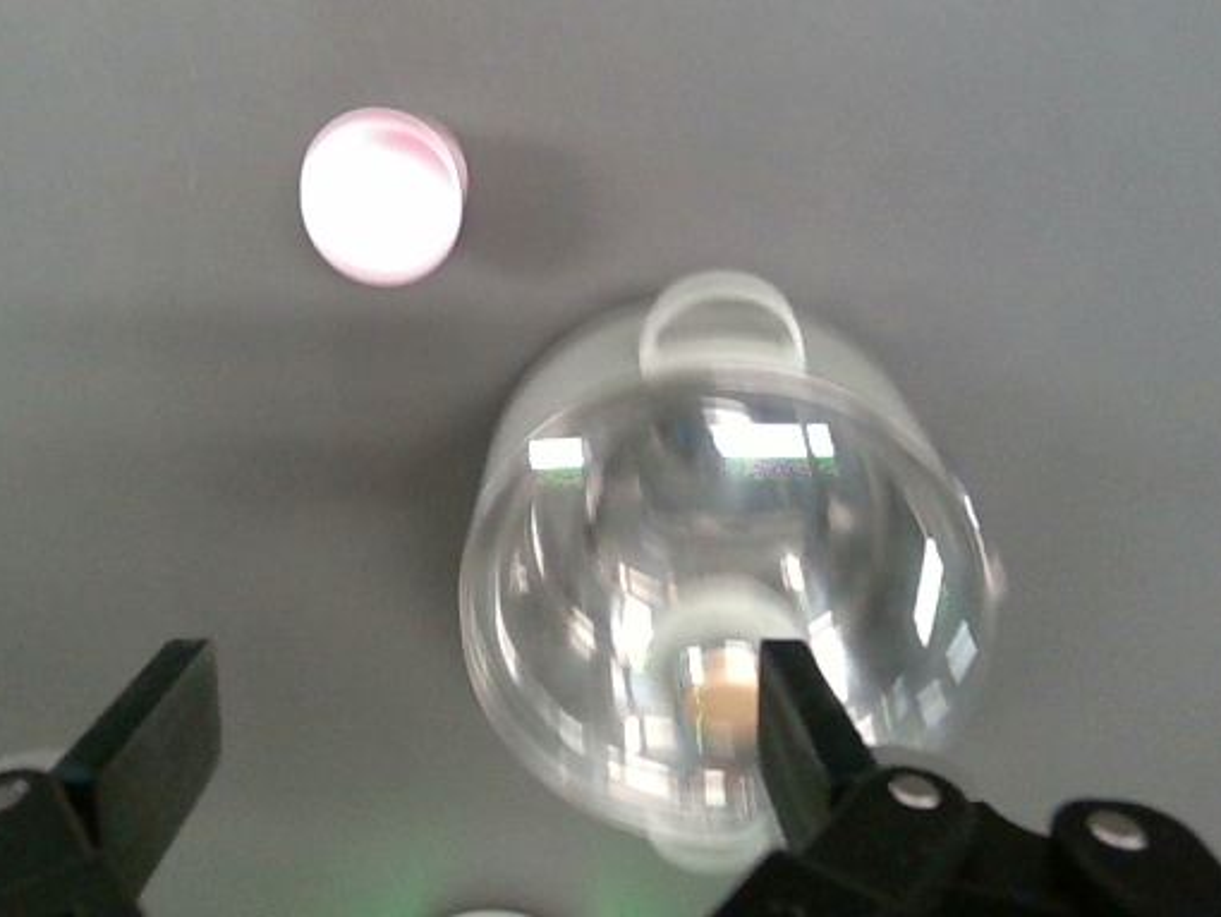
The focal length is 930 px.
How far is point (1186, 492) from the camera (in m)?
0.525
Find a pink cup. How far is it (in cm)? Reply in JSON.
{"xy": [386, 199], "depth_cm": 44.6}
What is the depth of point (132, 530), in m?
0.594
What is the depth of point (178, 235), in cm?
53.4
